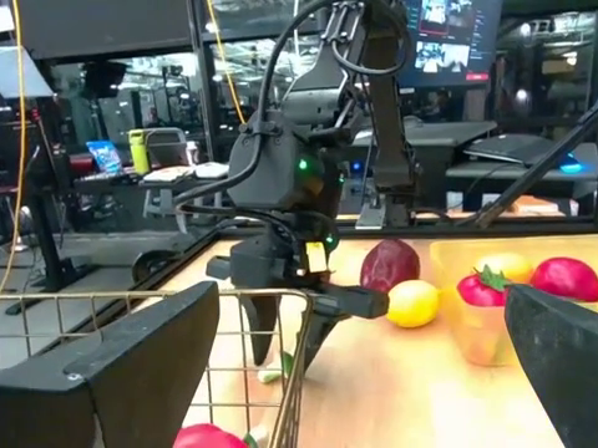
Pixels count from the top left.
Sideways distance, fingertips to the tomato at (566, 278)? Use inches. Leave out the unit. Positive means right.
9.2
How much farther forward along the tool axis is the tomato at (566, 278) than the fingertips? Use inches. Leave out the unit.
10.9
Ignoring left-right and up-down, how far ahead of the fingers along the gripper's axis is the yellow lemon-shaped toy at (414, 294)? Use inches. Leave out the unit.
11.9
